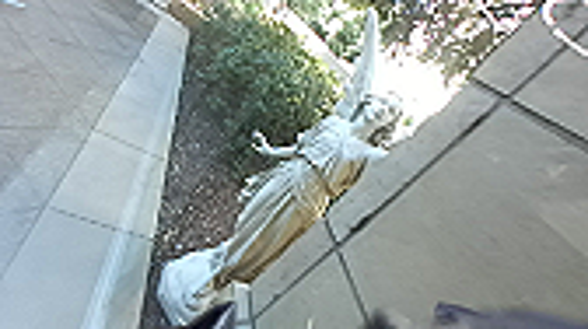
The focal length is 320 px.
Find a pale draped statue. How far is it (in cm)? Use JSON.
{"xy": [288, 194], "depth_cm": 106.7}
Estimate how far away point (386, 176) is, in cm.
59.8
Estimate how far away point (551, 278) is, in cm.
38.8
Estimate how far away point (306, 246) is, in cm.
68.3
